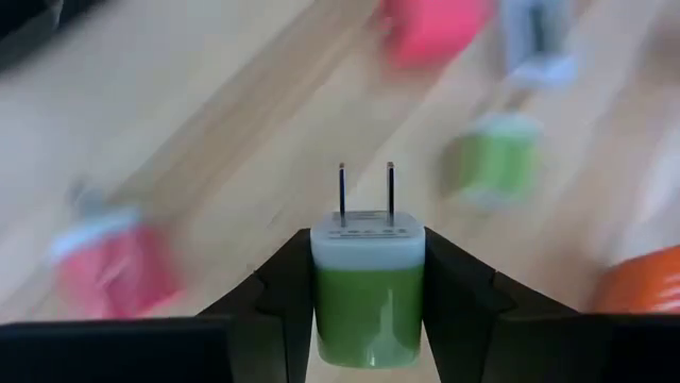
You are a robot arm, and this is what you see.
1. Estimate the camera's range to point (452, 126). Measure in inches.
7.1
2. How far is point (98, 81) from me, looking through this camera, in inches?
5.8
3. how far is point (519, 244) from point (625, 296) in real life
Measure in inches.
2.0
